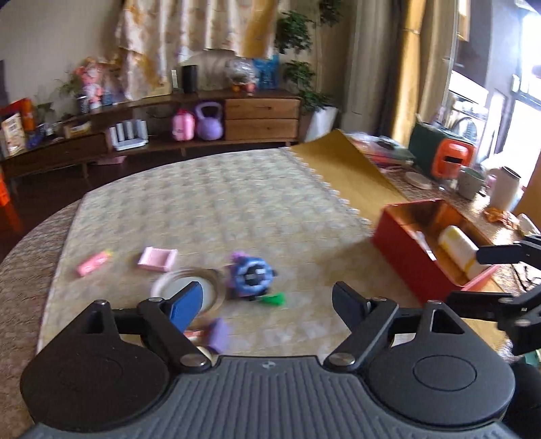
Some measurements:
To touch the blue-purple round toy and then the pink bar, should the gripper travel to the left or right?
left

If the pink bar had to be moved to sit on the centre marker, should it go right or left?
right

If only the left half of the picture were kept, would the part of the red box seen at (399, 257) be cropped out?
yes

